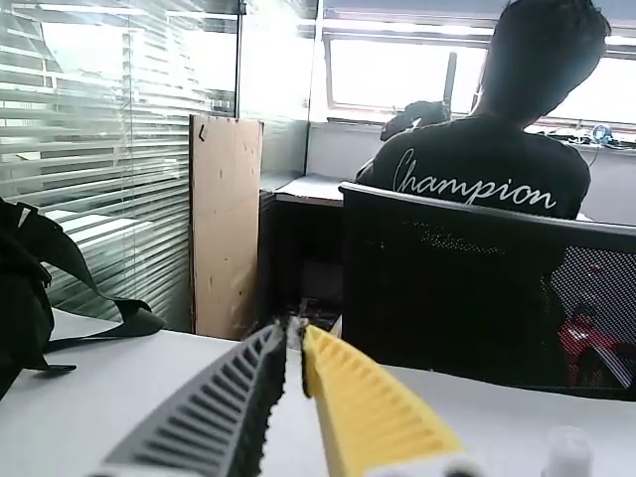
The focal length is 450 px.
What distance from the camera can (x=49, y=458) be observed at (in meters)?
0.289

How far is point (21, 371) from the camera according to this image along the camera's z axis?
1.177 ft
